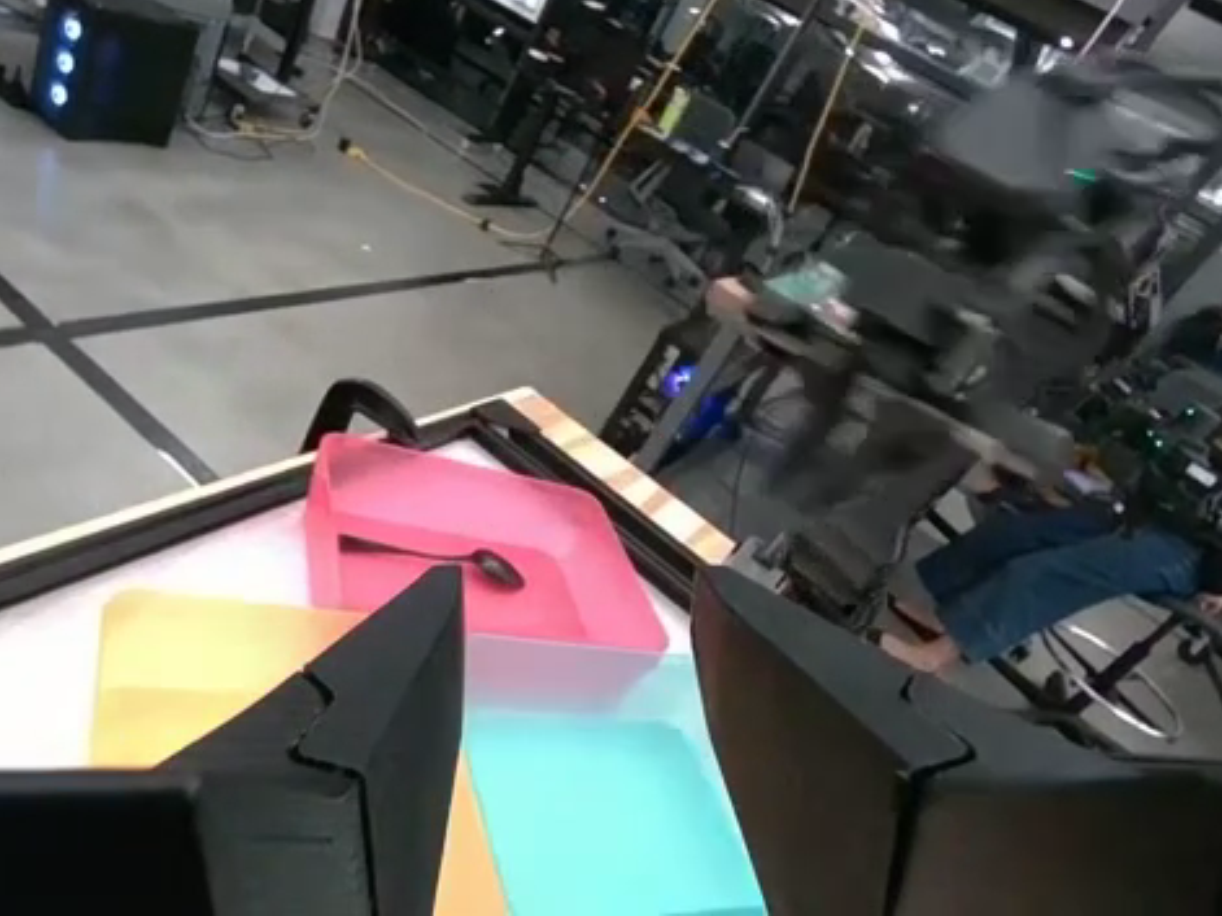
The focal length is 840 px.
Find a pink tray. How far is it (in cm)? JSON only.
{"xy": [408, 499], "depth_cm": 69.3}
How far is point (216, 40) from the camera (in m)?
3.418
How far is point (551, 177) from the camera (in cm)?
513.6
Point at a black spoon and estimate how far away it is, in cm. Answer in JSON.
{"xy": [502, 574], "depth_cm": 68.8}
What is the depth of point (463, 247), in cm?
389.0
